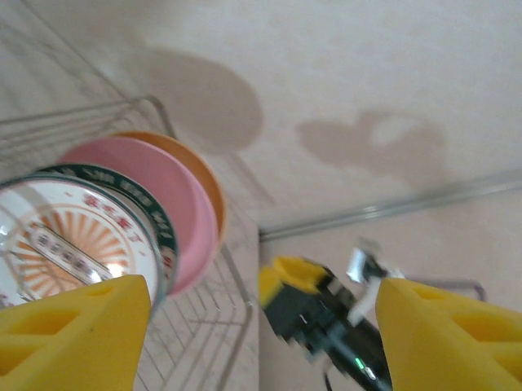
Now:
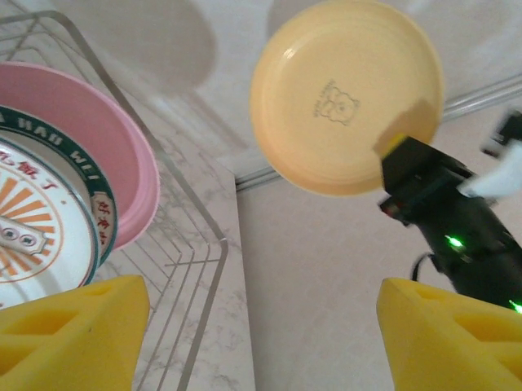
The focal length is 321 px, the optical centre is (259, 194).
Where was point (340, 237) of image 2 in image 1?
hidden
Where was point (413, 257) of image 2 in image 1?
hidden
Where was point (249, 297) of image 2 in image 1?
[260, 350]
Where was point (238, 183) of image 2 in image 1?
[261, 234]
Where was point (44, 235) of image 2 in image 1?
hidden
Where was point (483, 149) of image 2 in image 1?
moved
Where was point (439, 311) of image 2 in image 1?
on the gripper
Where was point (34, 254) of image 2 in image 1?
hidden
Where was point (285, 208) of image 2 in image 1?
hidden
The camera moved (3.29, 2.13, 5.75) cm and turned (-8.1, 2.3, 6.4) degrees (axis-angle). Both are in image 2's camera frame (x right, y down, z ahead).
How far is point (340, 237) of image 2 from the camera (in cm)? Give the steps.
Same point in image 1: hidden, so can't triangulate
Estimated depth ≈ 78.5 cm
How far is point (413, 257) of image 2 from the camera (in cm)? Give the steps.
Same point in image 1: hidden, so can't triangulate
Estimated depth ≈ 69.4 cm
